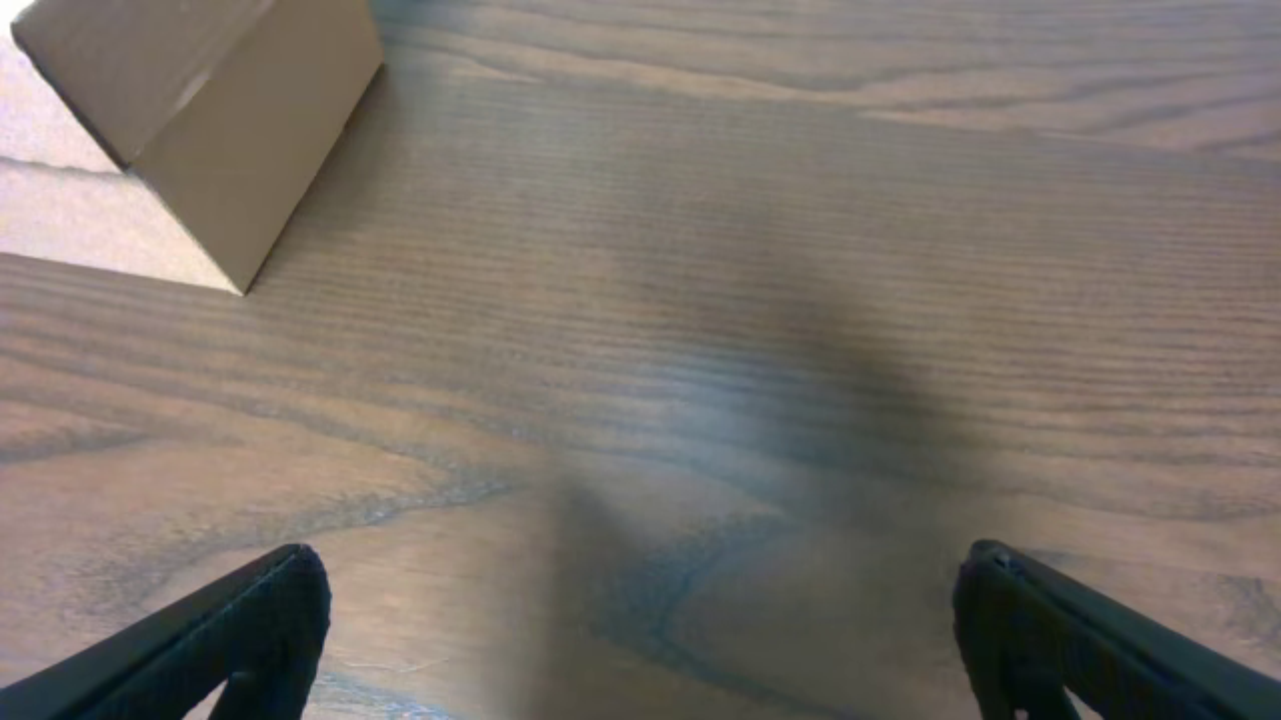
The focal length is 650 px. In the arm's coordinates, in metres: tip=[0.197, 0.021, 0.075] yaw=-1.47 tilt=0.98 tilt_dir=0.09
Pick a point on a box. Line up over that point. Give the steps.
Box: pixel (181, 99)
Spot straight below the gripper: (628, 665)
Offset right in the picture ≈ -0.128 m
Offset up in the picture ≈ 0.135 m
Picture right, in the arm's axes = (cos(yaw), sin(yaw)) = (cos(-1.47), sin(-1.47)) = (0.101, -0.995)
Picture up, in the arm's axes = (-sin(yaw), cos(yaw)) = (0.995, 0.101)
Move = offset right * picture right + offset up * picture up = -0.128 * (0.101, -0.995) + 0.135 * (0.995, 0.101) = (0.121, 0.141) m
Target = tip + move = (0.197, 0.021) + (0.121, 0.141) = (0.318, 0.162) m
Distance to move = sqrt(0.121^2 + 0.141^2) = 0.186 m
Lined up to begin with (within 0.02 m)? 0.186 >= 0.02, so no
